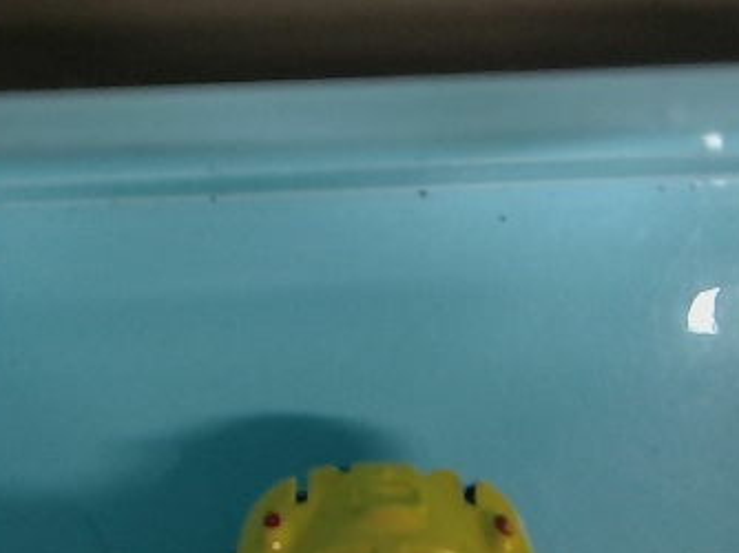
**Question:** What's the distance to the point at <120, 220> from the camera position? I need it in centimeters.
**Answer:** It's roughly 17 cm from the lens.

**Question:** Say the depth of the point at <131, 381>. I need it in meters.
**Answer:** Around 0.17 m.

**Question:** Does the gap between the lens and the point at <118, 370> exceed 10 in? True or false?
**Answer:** False

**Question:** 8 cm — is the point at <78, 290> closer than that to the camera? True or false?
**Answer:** False

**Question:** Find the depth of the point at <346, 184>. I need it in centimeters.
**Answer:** I'd estimate 17 cm.

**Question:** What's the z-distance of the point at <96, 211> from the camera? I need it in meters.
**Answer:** About 0.17 m.

